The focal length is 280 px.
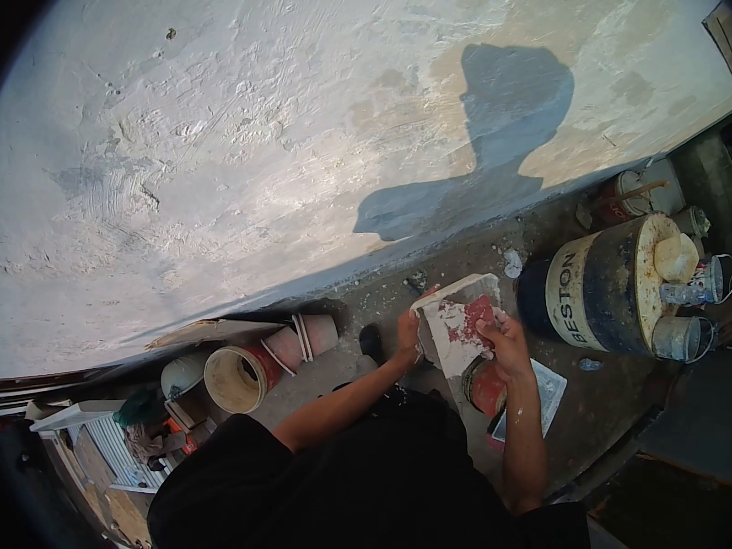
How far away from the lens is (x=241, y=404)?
1168mm

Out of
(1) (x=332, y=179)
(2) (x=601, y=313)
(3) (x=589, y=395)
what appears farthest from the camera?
(3) (x=589, y=395)

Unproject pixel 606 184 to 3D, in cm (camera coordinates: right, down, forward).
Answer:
(168.7, -65.2, 136.5)

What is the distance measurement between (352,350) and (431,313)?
44.15 inches

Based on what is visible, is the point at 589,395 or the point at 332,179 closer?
the point at 332,179

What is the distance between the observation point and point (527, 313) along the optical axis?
1.461 m

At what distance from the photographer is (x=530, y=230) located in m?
1.518

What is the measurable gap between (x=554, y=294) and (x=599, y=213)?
1080 millimetres

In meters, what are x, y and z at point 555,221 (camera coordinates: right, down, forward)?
(1.230, -0.355, 1.510)

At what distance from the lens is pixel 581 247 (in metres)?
0.959

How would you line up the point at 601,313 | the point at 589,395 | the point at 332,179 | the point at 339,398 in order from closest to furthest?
1. the point at 332,179
2. the point at 339,398
3. the point at 601,313
4. the point at 589,395

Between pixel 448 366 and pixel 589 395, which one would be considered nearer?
pixel 448 366

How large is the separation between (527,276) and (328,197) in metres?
1.508

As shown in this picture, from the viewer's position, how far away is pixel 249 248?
1.487 feet

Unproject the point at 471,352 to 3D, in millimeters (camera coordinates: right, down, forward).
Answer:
(163, 122, 404)

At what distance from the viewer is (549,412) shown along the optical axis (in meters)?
0.916

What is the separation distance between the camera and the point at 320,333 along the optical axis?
51.56 inches

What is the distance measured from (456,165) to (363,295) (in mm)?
1076

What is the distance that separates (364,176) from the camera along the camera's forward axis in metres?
0.380

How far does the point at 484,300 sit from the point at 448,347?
9.5cm

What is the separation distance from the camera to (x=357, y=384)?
1.358ft

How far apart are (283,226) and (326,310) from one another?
3.600 feet
